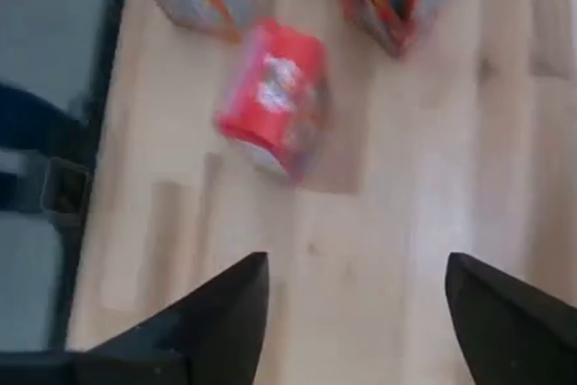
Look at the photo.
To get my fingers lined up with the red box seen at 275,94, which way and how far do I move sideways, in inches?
Left by 1.4in

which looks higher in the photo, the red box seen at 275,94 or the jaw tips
The red box seen at 275,94

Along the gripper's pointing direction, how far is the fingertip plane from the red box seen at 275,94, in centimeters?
About 13.8cm

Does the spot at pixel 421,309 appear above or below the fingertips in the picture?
Below

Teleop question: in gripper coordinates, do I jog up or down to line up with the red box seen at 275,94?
Up

